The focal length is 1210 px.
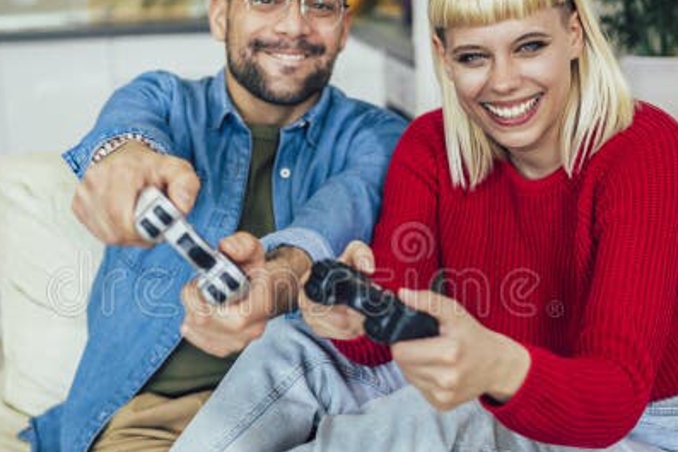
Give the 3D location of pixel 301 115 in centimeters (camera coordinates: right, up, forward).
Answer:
(-6, 17, 190)

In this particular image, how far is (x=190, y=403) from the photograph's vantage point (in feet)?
5.58

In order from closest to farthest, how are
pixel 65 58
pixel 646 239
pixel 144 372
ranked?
pixel 646 239
pixel 144 372
pixel 65 58

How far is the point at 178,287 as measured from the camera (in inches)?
68.4

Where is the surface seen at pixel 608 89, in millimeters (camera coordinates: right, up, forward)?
(333, 168, 1517)

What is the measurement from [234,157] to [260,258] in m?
0.39

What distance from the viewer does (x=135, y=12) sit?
14.9 feet

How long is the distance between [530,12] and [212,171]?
59 cm

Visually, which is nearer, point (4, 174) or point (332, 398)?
point (332, 398)

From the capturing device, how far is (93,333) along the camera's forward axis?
1792 millimetres

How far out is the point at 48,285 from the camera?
1.95 metres

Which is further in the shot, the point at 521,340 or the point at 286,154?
the point at 286,154

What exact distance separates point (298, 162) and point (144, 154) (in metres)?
0.36

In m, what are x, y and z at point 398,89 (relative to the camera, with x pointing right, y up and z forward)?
(0.19, 0.42, 3.80)

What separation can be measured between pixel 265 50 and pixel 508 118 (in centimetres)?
45

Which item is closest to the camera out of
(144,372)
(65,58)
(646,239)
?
(646,239)

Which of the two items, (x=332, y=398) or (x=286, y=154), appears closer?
(x=332, y=398)

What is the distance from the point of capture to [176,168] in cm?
149

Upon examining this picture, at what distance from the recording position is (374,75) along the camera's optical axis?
4.21m

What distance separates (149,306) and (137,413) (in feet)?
0.50

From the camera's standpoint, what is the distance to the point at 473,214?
1.62 meters

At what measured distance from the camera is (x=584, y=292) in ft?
4.96

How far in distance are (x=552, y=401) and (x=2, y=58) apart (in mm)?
3252
